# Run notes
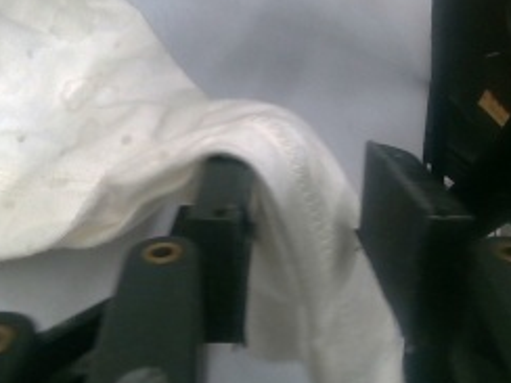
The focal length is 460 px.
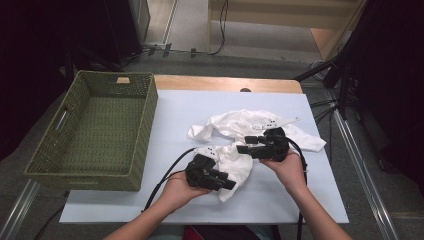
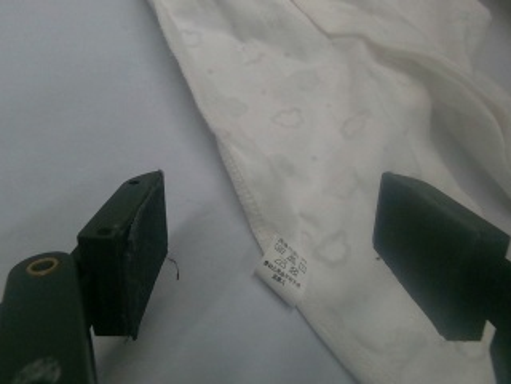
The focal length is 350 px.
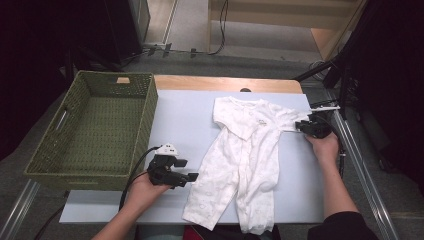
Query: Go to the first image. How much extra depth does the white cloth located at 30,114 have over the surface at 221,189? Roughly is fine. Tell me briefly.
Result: By about 6cm.
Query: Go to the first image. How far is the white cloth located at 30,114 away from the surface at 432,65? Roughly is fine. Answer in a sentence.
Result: That's roughly 25cm.
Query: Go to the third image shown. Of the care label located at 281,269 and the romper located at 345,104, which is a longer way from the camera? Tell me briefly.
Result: The romper.
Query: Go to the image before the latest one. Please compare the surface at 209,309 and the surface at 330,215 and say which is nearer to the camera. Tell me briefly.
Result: Should be the surface at 209,309.
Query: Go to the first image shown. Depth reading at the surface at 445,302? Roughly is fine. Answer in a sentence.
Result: It's about 8cm away.
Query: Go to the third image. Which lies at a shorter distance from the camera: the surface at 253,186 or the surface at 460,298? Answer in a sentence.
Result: The closer one is the surface at 460,298.
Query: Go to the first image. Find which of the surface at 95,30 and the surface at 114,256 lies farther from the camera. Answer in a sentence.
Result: The surface at 95,30 is more distant.
